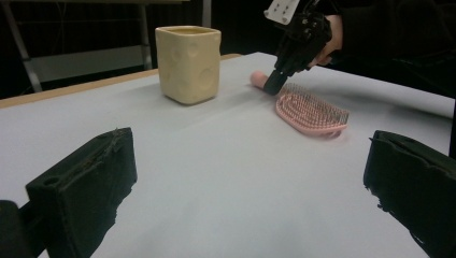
**How much is the width of the cream square cup, in cm? Roughly is fine. Format: JSON**
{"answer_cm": 10}

